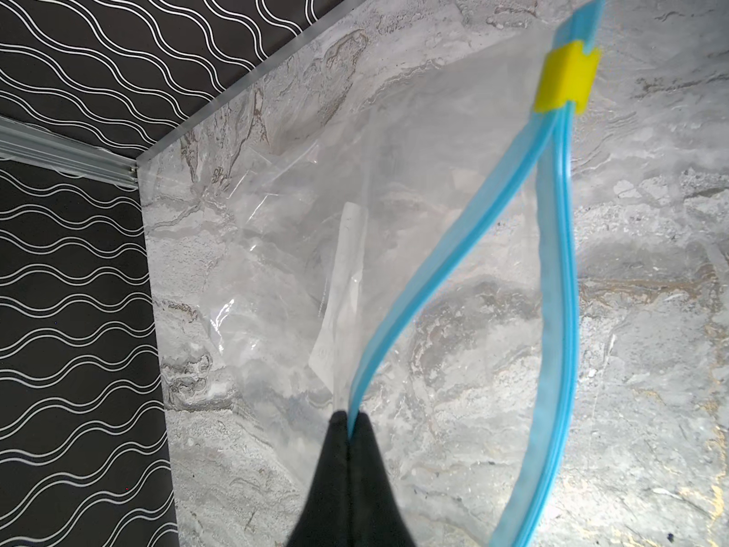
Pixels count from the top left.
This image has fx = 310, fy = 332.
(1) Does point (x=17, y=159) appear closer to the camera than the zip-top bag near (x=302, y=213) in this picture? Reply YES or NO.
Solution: NO
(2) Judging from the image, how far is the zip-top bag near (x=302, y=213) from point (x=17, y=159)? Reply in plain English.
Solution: The zip-top bag near (x=302, y=213) and point (x=17, y=159) are 42.3 centimetres apart.
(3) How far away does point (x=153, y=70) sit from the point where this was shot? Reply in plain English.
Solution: Relative to the camera, point (x=153, y=70) sits at a depth of 37.5 centimetres.
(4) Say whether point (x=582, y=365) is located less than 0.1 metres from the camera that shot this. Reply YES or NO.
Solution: NO
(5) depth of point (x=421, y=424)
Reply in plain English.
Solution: From the viewpoint of this photo, point (x=421, y=424) is 28.7 centimetres away.
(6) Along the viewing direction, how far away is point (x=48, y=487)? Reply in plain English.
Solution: The camera sees point (x=48, y=487) at a depth of 36.0 centimetres.
